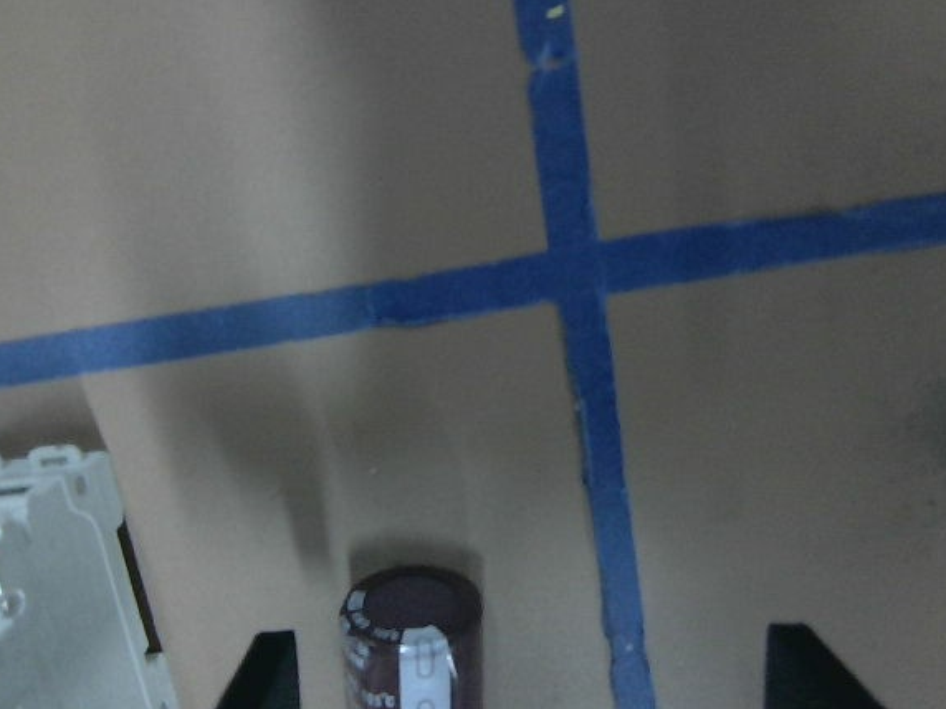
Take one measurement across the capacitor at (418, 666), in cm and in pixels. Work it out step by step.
True size ≈ 2.8 cm
Opposite edges: (344, 666), (480, 666)
Size in the image = 480 − 344 = 136 px
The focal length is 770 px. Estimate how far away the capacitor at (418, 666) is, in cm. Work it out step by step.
Distance from the camera = focal length × true size ÷ size in the image = 770 × 2.8 ÷ 136 = 15.9 cm
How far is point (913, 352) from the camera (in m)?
0.16
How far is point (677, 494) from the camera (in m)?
0.17
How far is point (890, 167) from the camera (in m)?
0.15
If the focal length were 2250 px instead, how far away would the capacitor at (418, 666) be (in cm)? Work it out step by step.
Distance from the camera = focal length × true size ÷ size in the image = 2250 × 2.8 ÷ 136 = 46.3 cm
